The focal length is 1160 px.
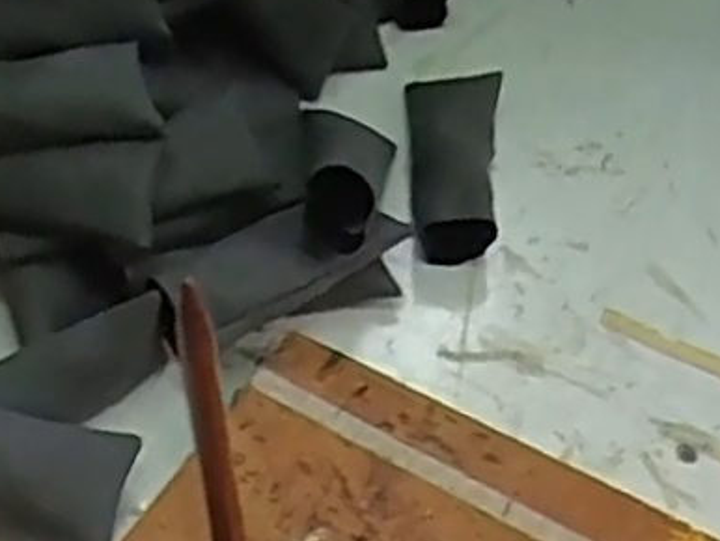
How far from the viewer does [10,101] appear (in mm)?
406

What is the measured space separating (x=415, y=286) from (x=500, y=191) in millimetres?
58

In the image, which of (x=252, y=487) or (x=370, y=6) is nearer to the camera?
(x=252, y=487)

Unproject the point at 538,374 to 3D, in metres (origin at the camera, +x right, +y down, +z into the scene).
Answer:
(0.068, 0.040, 0.445)

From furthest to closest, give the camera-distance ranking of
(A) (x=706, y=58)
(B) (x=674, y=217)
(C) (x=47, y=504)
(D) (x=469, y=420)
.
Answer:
(A) (x=706, y=58)
(B) (x=674, y=217)
(D) (x=469, y=420)
(C) (x=47, y=504)

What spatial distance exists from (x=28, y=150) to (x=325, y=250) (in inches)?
4.38

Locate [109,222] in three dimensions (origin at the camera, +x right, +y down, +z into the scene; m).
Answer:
(-0.090, -0.017, 0.418)

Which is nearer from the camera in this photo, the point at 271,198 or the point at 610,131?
the point at 271,198

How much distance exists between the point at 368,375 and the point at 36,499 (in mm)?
124

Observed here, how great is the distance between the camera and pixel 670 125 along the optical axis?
516mm

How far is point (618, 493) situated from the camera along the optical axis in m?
0.399

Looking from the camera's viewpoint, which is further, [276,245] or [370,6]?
[370,6]

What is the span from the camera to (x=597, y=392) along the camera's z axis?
440 millimetres

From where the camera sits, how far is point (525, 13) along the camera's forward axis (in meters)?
0.575

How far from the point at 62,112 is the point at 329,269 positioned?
0.110 m

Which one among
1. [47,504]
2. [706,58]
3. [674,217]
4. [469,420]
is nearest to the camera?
[47,504]

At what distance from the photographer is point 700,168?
50.5cm

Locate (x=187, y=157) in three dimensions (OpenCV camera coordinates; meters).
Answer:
(-0.066, -0.043, 0.443)

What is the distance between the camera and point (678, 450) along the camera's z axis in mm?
425

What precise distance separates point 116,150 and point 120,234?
0.099 ft

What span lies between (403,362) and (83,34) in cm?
17.2

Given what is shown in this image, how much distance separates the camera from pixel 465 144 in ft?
1.629

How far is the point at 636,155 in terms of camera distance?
1.703 feet
